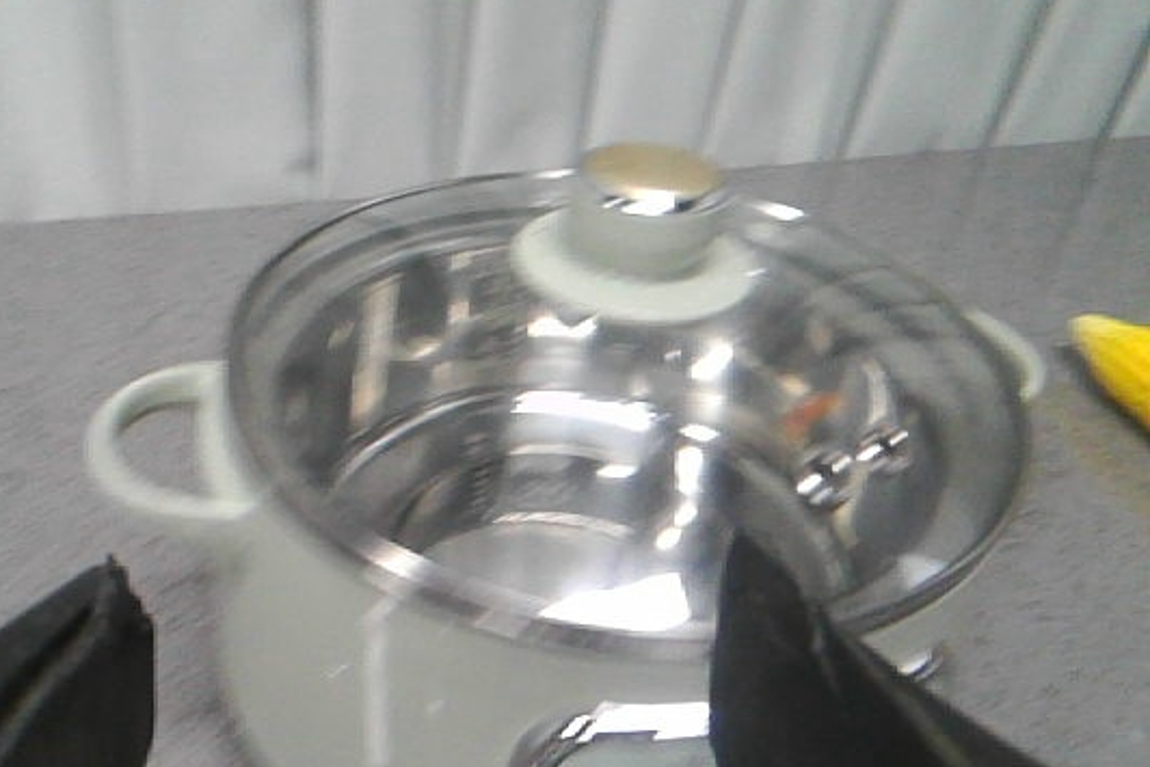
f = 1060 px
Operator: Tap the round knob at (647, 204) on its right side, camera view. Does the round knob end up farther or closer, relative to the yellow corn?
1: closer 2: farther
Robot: 2: farther
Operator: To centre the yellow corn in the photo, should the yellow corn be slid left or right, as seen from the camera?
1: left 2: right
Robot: 1: left
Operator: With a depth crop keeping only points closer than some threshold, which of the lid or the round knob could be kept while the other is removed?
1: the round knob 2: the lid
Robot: 1: the round knob
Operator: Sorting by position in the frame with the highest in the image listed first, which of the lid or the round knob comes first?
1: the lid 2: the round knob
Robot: 2: the round knob
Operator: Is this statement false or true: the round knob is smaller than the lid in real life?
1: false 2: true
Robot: 2: true
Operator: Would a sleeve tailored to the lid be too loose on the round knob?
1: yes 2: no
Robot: 1: yes
